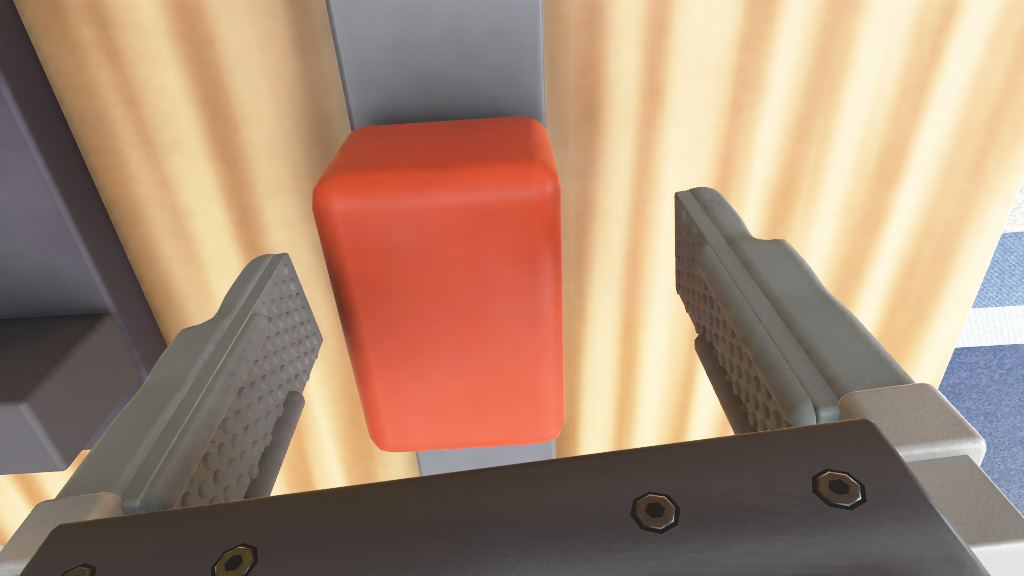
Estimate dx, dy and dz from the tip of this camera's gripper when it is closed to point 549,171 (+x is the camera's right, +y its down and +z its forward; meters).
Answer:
(0.015, -0.022, -0.015)

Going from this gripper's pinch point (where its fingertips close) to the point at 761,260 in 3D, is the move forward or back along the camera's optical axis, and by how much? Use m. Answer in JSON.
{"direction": "back", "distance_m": 0.043}

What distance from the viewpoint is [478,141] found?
151 millimetres

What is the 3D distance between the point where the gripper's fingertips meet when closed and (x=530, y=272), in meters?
0.013

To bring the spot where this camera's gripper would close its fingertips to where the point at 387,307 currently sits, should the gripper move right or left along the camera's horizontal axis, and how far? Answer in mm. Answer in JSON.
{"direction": "left", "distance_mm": 25}

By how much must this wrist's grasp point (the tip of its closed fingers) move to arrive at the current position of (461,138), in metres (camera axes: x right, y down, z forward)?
(-0.007, -0.034, 0.001)

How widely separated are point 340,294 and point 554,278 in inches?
2.11

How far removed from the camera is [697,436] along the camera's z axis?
0.948 ft

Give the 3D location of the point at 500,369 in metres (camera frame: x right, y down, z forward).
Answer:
(-0.003, 0.022, 0.162)

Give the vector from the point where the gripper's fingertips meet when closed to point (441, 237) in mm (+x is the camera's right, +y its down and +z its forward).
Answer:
(-10, -7, -12)

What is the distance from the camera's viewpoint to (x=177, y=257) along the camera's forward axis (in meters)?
0.231

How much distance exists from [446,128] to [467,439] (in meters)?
0.089

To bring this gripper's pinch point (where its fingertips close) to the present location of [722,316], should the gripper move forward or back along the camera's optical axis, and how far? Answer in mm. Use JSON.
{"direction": "back", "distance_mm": 35}

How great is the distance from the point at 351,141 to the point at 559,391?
0.292ft

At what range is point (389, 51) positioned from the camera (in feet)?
0.561

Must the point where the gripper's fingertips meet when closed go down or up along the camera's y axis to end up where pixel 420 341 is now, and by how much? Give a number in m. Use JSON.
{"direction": "down", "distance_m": 0.019}

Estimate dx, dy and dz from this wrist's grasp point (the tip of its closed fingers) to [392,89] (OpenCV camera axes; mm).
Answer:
(-29, -54, 23)

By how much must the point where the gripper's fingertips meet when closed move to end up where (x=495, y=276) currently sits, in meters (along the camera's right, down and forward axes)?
(0.002, 0.002, -0.006)

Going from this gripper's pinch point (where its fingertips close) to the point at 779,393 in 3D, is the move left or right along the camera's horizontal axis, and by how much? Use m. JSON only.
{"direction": "right", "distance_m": 0.045}

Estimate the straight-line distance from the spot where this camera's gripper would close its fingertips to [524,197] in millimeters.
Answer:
25
